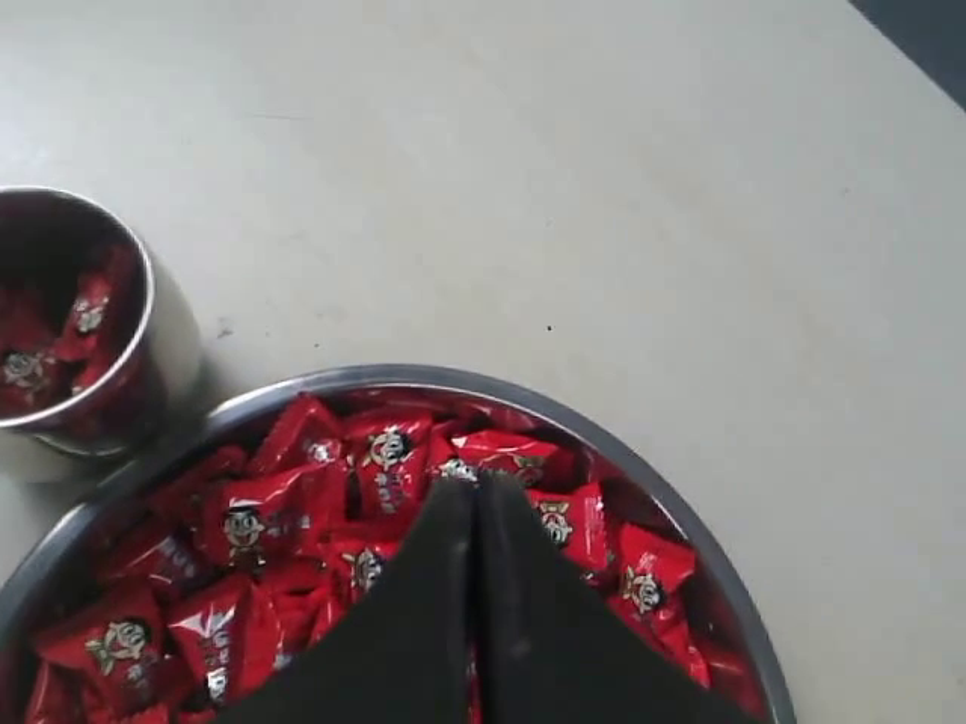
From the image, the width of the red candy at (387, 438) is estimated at 2.1 cm.
